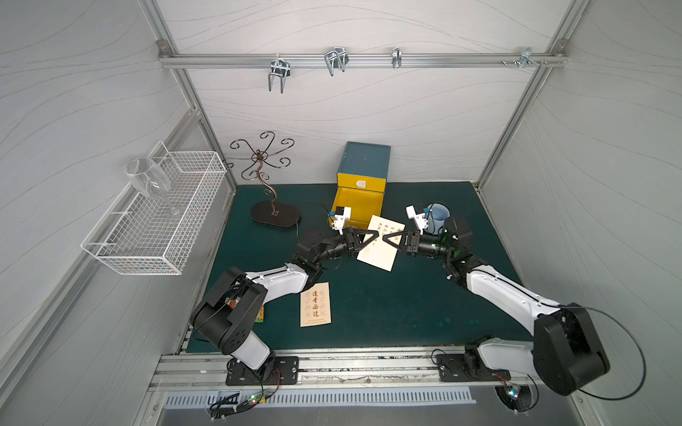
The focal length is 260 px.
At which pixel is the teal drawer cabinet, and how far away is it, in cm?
(361, 159), 102.7 cm
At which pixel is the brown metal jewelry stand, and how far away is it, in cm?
(276, 213), 111.2 cm
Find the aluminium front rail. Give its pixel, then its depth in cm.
(189, 371), 76.8 cm
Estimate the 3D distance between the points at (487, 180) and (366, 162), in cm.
62.3
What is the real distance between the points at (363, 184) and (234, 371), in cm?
71.5
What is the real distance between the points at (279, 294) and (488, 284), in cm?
45.4
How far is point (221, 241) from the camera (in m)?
1.039
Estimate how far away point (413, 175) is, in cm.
121.5
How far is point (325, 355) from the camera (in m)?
0.781
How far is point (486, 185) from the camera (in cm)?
125.0
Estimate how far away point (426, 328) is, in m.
0.823
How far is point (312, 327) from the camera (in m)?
0.824
